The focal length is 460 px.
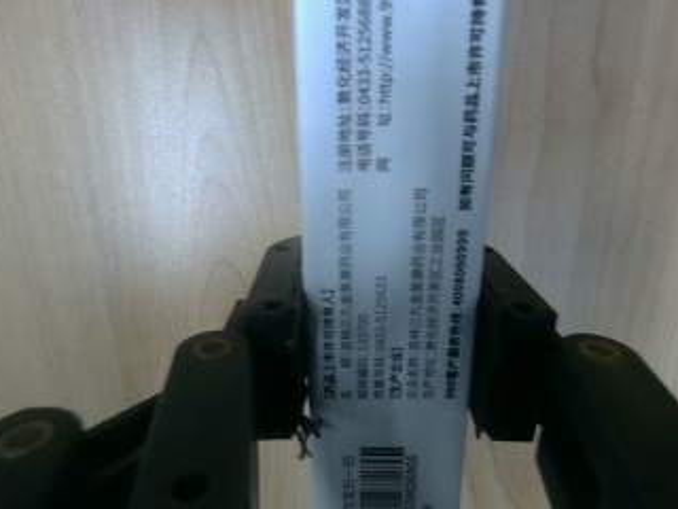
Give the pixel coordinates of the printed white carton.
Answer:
(393, 128)

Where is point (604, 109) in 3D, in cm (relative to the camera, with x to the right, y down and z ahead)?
(8.9, -4.9, 15.5)

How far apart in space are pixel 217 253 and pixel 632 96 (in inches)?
6.02

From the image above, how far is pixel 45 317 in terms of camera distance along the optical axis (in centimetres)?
17.7

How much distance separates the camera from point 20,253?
0.553 ft

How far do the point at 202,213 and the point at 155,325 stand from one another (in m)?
0.051

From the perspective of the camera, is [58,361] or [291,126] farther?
[58,361]

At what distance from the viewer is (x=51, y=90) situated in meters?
0.150

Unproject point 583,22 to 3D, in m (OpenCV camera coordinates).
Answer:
(0.078, -0.074, 0.146)

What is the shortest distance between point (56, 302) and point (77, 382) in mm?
37

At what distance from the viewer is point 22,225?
165mm

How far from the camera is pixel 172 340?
0.182 m

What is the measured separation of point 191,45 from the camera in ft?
0.481

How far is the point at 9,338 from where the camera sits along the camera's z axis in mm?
180

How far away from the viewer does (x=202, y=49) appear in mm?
147

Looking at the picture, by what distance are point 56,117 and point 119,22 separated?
0.128 ft

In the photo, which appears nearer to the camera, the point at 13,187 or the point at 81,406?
the point at 13,187
